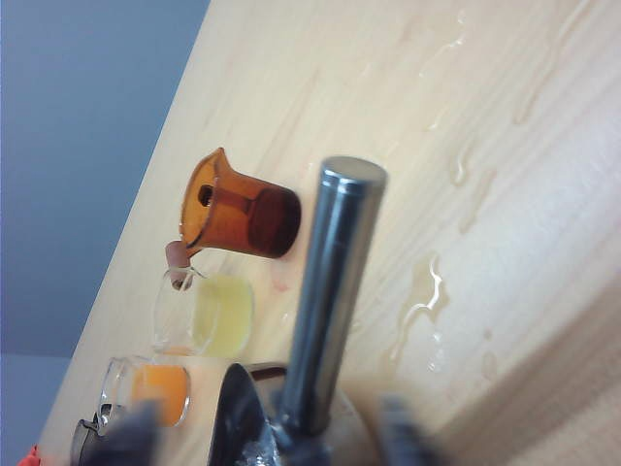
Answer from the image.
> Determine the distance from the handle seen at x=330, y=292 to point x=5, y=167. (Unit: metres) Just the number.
1.826
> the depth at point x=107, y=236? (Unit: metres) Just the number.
1.922
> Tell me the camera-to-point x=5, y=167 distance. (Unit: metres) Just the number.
1.565
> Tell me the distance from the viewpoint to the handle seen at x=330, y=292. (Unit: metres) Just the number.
0.130
